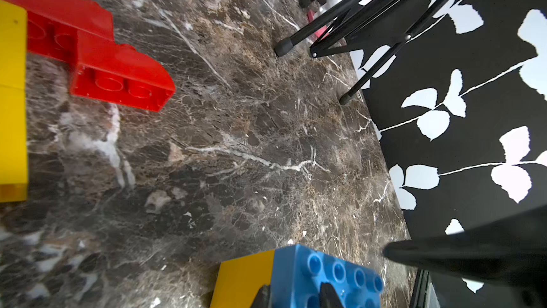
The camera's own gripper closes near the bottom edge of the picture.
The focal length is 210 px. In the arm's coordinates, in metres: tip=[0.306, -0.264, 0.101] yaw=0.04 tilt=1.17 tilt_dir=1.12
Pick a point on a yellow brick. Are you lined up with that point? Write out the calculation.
Yellow brick: at (239, 285)
Going straight down, the gripper lands at: (292, 292)
Error right in the image ~ 0.006 m (measured parallel to the ground, though from here the point appears left of the landing spot)
Error up in the image ~ 0.003 m
Image right, in the arm's axes = (cos(yaw), sin(yaw)) = (cos(0.04), sin(0.04)) = (0.999, 0.040)
Image up, in the arm's axes = (-sin(yaw), cos(yaw)) = (-0.040, 0.999)
Move = error right * image right + error up * image up = 0.006 * (0.999, 0.040) + 0.003 * (-0.040, 0.999) = (0.006, 0.003) m
New position = tip + move = (0.306, -0.264) + (0.006, 0.003) = (0.312, -0.261) m
Length of the move = sqrt(0.006**2 + 0.003**2) = 0.007 m
Lined up (within 0.02 m)? 0.007 < 0.02, so yes
